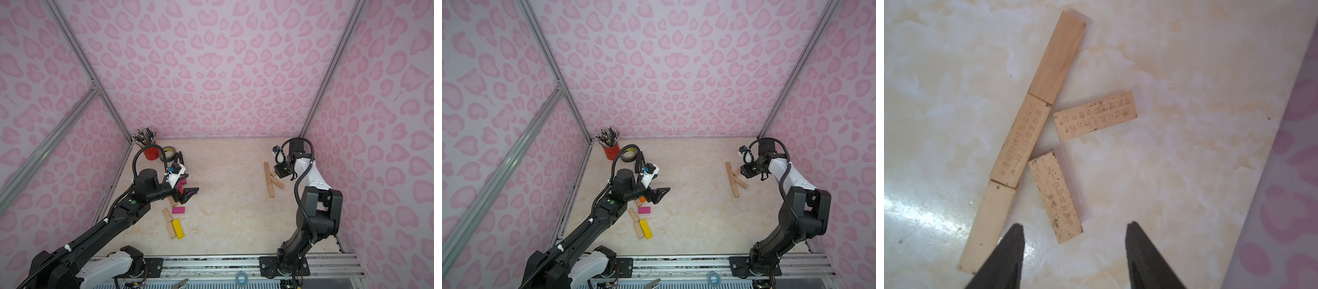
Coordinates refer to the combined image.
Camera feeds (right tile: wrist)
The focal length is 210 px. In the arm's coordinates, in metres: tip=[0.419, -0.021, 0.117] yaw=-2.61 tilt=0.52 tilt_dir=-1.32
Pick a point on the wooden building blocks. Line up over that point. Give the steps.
Wooden building blocks: pixel (1022, 140)
Going straight down, the gripper lands at: (1057, 182)
Offset right in the picture ≈ -0.031 m
Offset up in the picture ≈ 0.034 m
Picture right, in the arm's axes = (cos(yaw), sin(yaw)) = (cos(-2.61), sin(-2.61)) = (-0.862, -0.507)
Picture up, in the arm's axes = (-sin(yaw), cos(yaw)) = (0.507, -0.862)
Move = offset right × picture right + offset up × picture up = -0.031 × (-0.862, -0.507) + 0.034 × (0.507, -0.862) = (0.044, -0.014) m
Goal = tip + move = (0.419, -0.021) + (0.044, -0.014) = (0.463, -0.035) m
Distance to move = √(0.044² + (-0.014)²) = 0.046 m
Lined up before moving (within 0.02 m)? 0.046 ≥ 0.02, so no
